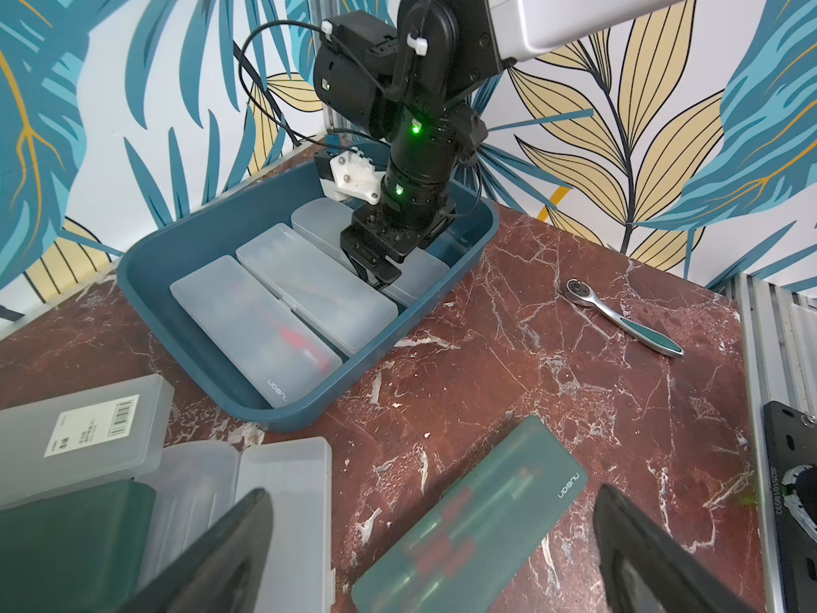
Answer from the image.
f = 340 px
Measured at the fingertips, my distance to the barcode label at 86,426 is 12.4 inches.
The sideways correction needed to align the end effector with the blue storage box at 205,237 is 9.8 inches left.
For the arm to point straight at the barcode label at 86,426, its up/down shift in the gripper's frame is 4.3 inches down.
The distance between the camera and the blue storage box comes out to 15.0 inches.
